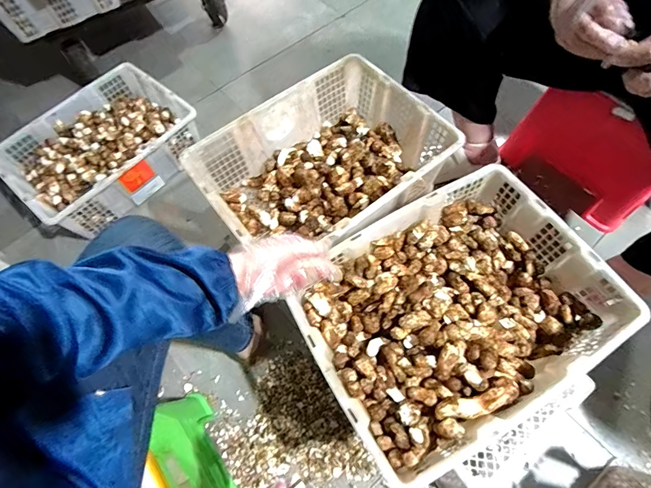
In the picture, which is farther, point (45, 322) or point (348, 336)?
point (348, 336)

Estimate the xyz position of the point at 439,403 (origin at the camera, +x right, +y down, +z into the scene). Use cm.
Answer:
(17.2, 23.9, 54.0)

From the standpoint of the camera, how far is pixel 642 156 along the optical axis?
81.6 centimetres

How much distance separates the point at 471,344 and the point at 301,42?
47.95 inches

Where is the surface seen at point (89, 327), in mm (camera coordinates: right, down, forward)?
(-228, 81, 348)

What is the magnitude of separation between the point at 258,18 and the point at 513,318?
1370 millimetres

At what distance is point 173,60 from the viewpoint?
1.301 m

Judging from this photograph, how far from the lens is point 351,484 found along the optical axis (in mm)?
750

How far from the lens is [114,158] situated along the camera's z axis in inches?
38.69

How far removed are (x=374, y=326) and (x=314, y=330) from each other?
0.419 feet

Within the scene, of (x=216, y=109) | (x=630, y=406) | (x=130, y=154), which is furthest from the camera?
(x=216, y=109)

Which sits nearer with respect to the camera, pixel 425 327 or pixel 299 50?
pixel 425 327

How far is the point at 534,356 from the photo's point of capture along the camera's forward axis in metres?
0.620

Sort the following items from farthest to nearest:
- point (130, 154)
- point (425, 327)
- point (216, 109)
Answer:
point (216, 109), point (130, 154), point (425, 327)

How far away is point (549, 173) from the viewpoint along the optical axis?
1017 mm

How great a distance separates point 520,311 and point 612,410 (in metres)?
0.411

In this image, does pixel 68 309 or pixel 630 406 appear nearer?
pixel 68 309

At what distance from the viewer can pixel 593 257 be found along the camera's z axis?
59.9 centimetres

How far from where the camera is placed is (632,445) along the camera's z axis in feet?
2.565

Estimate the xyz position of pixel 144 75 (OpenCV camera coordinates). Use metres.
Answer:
(-0.551, -0.512, 1.095)

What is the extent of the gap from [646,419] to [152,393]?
1009 millimetres

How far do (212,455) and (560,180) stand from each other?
1.113 metres

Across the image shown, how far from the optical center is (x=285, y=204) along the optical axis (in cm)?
77.2
